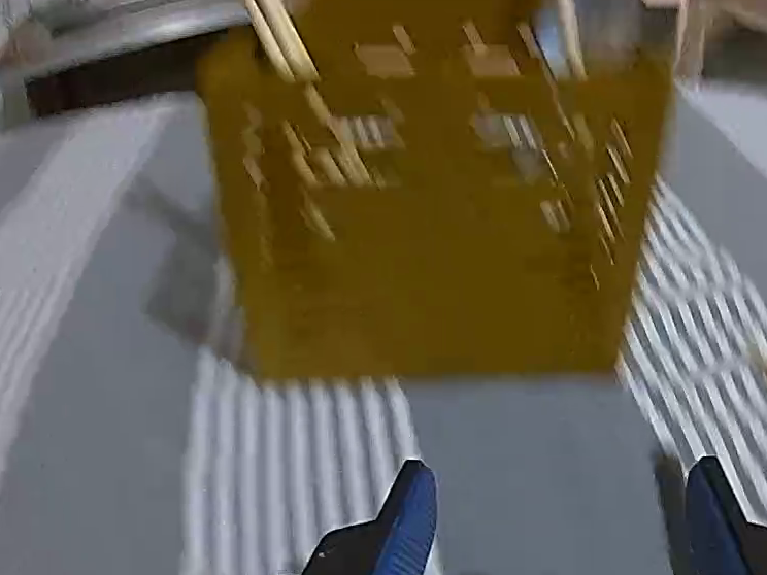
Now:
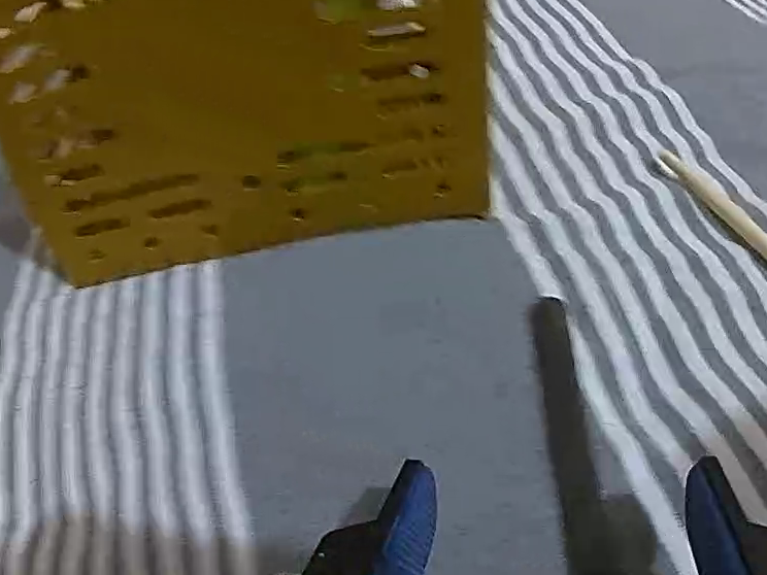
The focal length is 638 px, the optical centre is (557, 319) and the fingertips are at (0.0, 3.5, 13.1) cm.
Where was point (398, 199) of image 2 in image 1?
[550, 357]
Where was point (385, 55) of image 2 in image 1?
[566, 252]
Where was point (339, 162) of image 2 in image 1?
[512, 324]
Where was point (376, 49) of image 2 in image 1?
[561, 247]
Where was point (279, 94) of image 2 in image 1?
[480, 268]
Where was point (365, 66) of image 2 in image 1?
[550, 258]
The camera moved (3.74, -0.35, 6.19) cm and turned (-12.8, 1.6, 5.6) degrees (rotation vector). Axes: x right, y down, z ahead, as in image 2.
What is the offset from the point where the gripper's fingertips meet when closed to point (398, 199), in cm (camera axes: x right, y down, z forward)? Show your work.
In image 1: (550, 357)
Lens distortion: small
With the camera's turn undone = (550, 357) rotated by (12.8, -1.6, -5.6) degrees = (529, 215)
Shift in x = 529 - 398 = 131 px
Pixels from centre = 529 - 557 = -28 px
Depth = (focal length · move right - pixels from centre · move ahead) / shift = (638 · 3.74 - (-28) · 6.19) / 131 = (2386.12 - (-173.32)) / 131 = 2559.44 / 131 = 19.5 cm
Right of the camera ≈ -5.0 cm
Down from the camera ≈ -3.8 cm
Offset = (right, down, depth) - fingertips = (-5.0, -3.8, 19.5) - (0.0, 3.5, 13.1) = (-5.0, -7.3, 6.4) cm
Would the fingertips close on that exact spot? no
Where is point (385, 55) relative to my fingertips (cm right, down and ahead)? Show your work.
In image 1: (566, 252)
Lens distortion: too large to triangulate
Depth by eye ≈ 15.0 cm
Right of the camera ≈ -4.4 cm
Down from the camera ≈ -6.8 cm
Offset = (right, down, depth) - fingertips = (-4.4, -6.8, 15.0) - (0.0, 3.5, 13.1) = (-4.4, -10.3, 1.9) cm
Would the fingertips close on that exact spot? no
